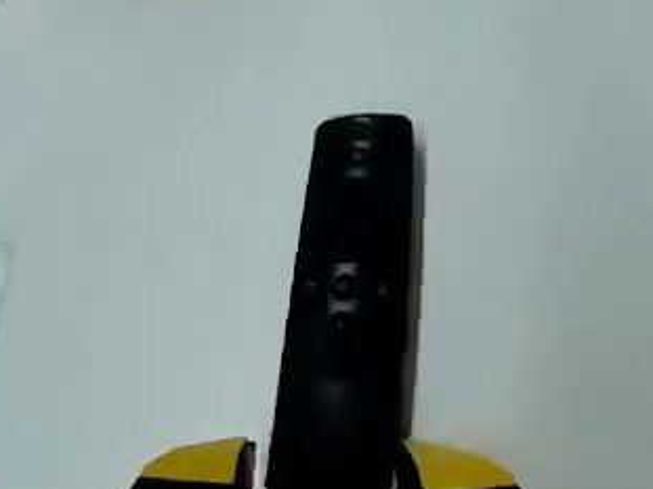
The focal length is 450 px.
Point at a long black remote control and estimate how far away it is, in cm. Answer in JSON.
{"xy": [345, 343], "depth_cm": 13.0}
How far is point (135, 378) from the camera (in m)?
0.160
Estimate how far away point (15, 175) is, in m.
0.235
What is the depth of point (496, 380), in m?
0.132
